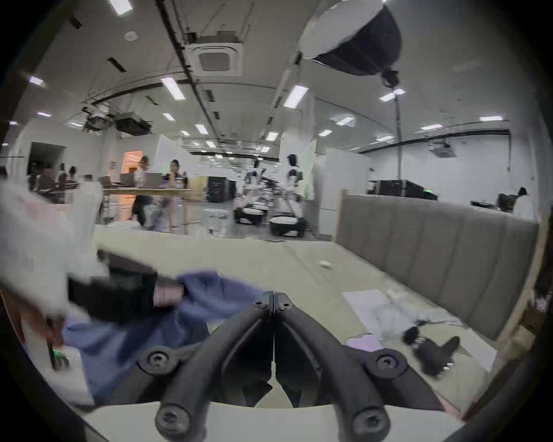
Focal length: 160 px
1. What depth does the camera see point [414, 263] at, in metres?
0.47 metres.
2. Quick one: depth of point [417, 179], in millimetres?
4534 millimetres.
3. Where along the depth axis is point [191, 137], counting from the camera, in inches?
297 inches.
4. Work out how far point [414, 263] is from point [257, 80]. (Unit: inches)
269 inches.
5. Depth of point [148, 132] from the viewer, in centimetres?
498 centimetres.
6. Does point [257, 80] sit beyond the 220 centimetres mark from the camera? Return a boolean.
True
